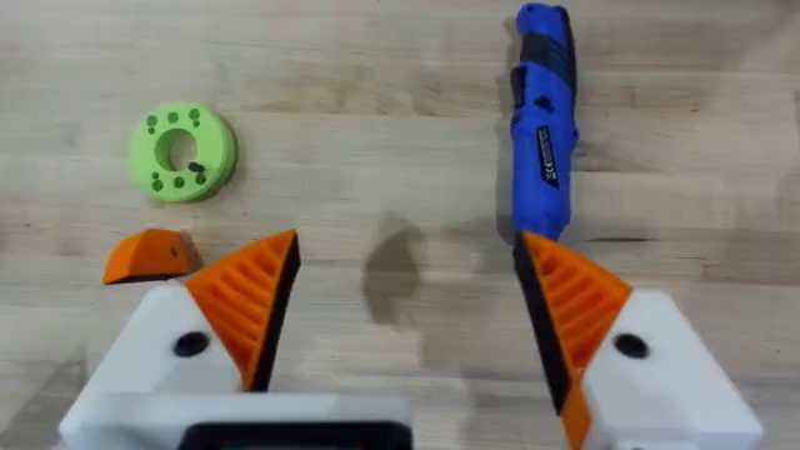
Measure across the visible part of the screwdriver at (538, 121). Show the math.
Real size ≈ 5.1 cm
Endpoints: (511, 121), (575, 121)
Size in pixels = 575 - 511 = 64 px
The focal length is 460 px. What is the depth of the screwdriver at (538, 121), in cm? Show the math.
Depth = focal length * real size / size in pixels = 460 * 5.1 / 64 = 36.7 cm
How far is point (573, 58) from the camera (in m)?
0.377
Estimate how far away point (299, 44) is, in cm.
42.1
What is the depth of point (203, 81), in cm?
42.1
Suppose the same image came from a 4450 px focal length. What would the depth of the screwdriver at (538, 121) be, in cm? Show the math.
Depth = focal length * real size / size in pixels = 4450 * 5.1 / 64 = 354.6 cm
